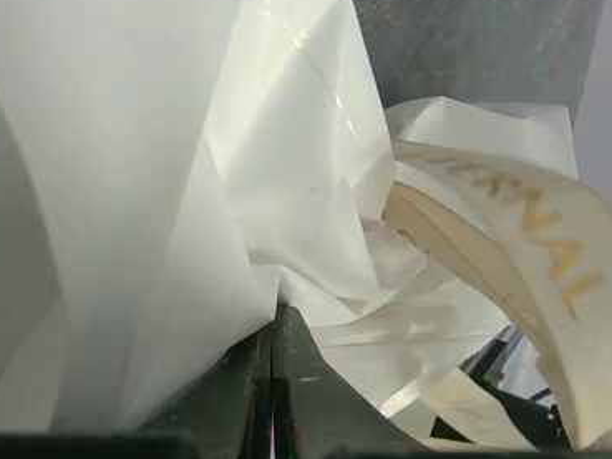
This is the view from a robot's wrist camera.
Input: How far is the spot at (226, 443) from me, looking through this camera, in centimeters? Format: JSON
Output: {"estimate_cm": 7.4}
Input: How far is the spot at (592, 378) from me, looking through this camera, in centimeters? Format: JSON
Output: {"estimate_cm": 13.2}
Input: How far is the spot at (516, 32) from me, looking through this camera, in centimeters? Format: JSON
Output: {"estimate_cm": 41.2}
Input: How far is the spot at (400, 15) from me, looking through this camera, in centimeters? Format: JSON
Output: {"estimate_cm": 25.7}
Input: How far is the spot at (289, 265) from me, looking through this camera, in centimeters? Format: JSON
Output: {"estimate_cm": 14.0}
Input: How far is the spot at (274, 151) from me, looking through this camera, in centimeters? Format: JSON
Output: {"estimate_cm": 13.0}
